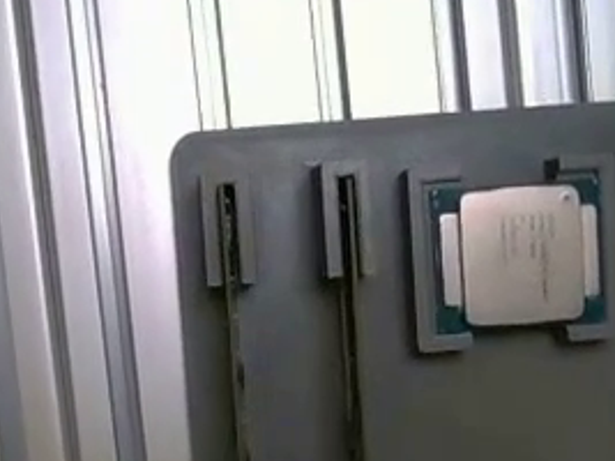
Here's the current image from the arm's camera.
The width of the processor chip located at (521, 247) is 3.8 centimeters.
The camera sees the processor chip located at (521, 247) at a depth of 27.9 centimeters.
